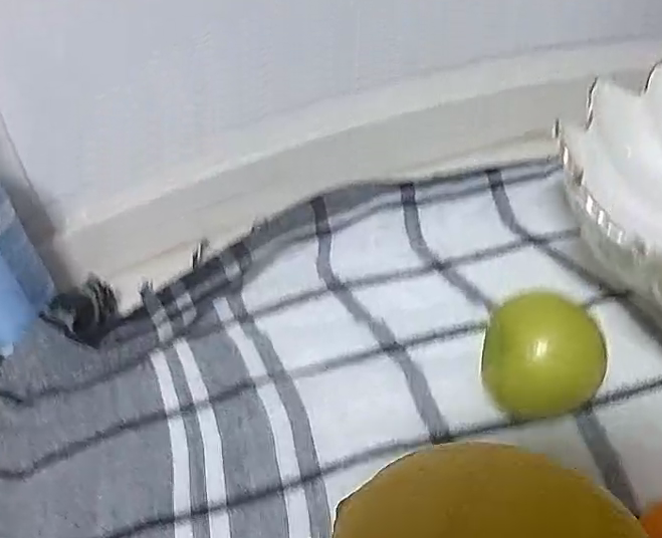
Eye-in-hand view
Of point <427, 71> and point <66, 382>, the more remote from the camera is point <427, 71>.
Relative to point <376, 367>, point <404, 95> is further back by 13.9 cm.
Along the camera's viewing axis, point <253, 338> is 31.8 cm out.
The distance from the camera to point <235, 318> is 33.6 cm.
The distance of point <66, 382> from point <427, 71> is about 30.2 cm.
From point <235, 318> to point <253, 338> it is 2.4 cm.
